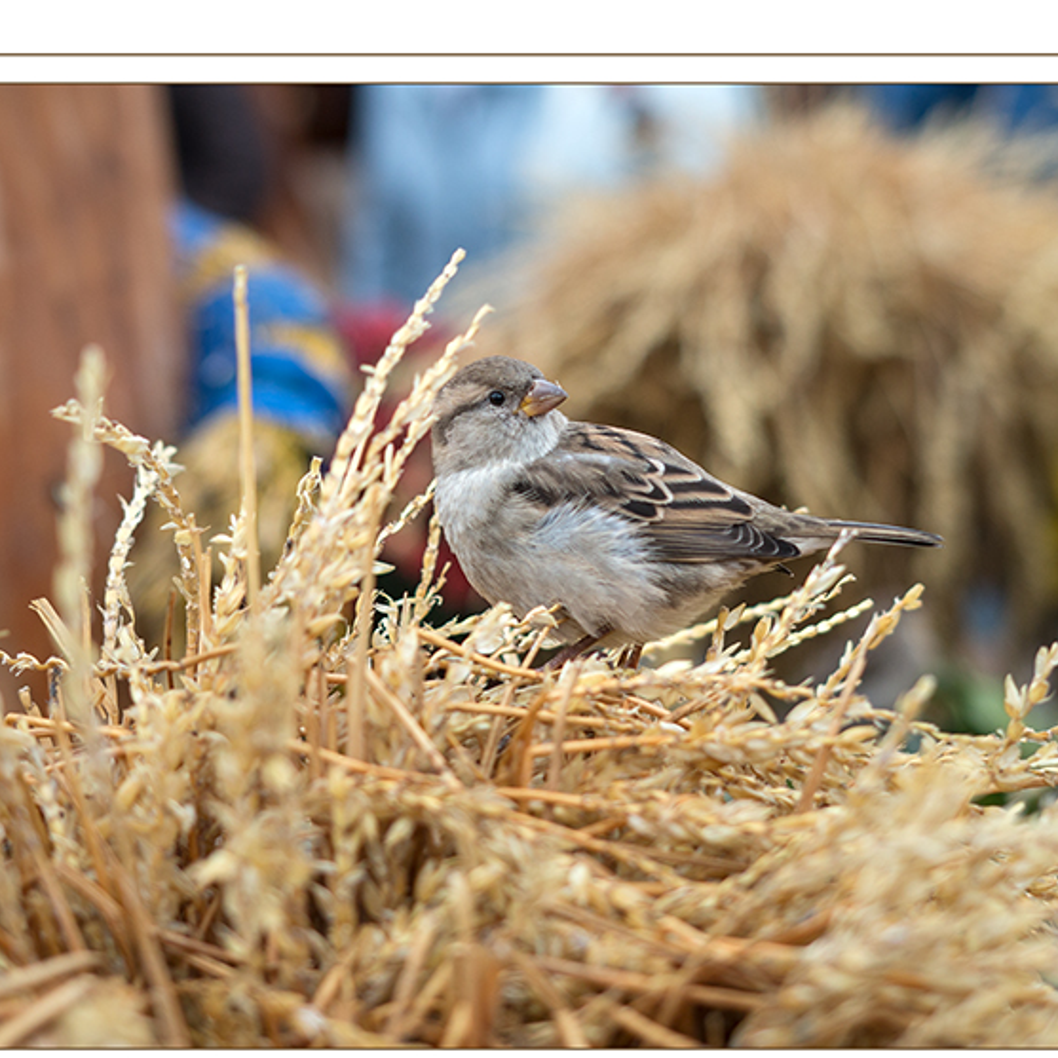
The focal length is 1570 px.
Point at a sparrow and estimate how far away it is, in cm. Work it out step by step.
Location: (599, 515)
Opposite edges: (435, 458), (941, 542)
Span in pixels = √((941 - 435)² + (542 - 458)²) = 513 px
Physical span ≈ 13.5 cm
Depth = focal length · physical span / span in pixels = 1570 · 13.5 / 513 = 41.3 cm
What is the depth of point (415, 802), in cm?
27.2
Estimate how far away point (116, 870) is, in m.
0.271
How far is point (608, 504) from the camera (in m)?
0.420
